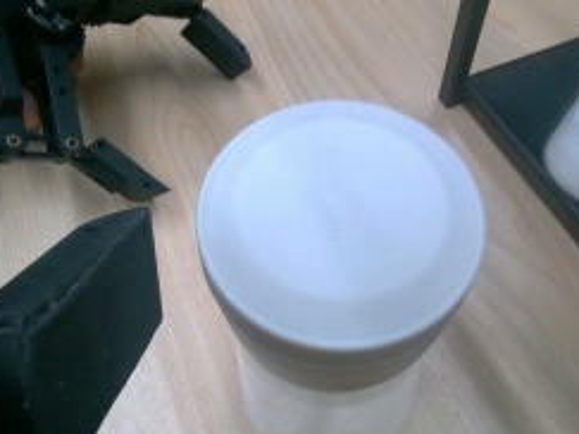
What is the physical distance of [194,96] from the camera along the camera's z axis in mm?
296

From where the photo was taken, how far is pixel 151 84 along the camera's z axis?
0.30 metres

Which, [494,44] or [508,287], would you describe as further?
[494,44]

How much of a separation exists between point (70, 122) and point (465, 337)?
7.65 inches

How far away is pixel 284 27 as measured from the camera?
0.33 metres

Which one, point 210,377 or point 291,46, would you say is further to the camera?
point 291,46

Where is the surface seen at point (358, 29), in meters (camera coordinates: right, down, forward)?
(0.045, -0.121, 0.326)

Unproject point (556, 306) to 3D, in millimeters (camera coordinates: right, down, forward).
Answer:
(117, 39, 220)

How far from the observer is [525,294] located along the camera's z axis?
0.22 metres

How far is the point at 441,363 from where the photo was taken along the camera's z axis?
209 millimetres

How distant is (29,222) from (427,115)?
0.21 meters

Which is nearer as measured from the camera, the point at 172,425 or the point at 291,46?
the point at 172,425

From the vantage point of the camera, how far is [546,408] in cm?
19.7

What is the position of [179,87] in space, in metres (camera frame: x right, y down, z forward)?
(-0.062, -0.075, 0.301)

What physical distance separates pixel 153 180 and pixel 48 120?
0.05 m

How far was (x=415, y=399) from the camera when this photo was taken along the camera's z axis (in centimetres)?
20.1

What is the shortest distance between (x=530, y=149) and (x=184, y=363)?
19.5 centimetres

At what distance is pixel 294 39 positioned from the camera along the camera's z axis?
321 mm

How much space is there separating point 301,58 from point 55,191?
15.5 centimetres

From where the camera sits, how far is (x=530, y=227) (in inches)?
9.59

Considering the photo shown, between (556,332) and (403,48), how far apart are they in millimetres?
191
